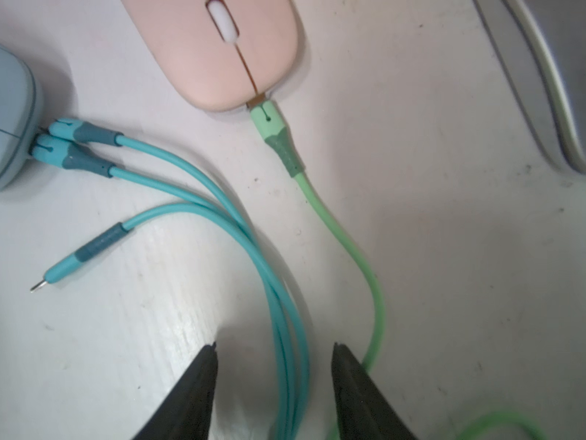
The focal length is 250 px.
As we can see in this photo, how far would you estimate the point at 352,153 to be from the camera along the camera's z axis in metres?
0.107

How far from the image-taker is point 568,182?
0.372 feet

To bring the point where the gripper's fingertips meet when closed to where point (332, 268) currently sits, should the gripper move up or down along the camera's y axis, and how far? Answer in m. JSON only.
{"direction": "up", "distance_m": 0.031}

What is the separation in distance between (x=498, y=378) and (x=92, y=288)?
16.4 centimetres

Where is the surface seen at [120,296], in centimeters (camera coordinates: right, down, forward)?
(-7.0, 2.9, 9.5)

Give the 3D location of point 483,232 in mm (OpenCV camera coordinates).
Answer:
(79, 5, 109)

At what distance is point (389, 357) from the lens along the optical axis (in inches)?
3.94

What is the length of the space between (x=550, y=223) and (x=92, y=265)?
0.191m

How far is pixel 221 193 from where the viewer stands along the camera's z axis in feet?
0.321

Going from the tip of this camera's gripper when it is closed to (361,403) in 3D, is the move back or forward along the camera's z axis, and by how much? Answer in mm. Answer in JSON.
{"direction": "back", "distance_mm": 27}

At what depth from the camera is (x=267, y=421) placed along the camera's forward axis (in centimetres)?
9.6

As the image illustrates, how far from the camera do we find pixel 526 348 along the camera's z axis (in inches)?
4.18

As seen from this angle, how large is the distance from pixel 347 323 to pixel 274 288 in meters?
0.032

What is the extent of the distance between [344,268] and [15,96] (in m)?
0.137

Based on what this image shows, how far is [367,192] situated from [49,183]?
132 mm

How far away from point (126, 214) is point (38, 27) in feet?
0.284

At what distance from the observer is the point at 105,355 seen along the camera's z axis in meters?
0.093

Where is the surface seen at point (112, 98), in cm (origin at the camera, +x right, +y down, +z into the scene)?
(-7.7, -4.8, 9.9)

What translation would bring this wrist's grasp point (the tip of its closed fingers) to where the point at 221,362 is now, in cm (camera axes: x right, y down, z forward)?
(-2.2, 0.3, 0.1)

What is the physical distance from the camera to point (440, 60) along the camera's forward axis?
4.47 inches

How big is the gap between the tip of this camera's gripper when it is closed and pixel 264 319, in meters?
0.014

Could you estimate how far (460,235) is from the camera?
10.8cm
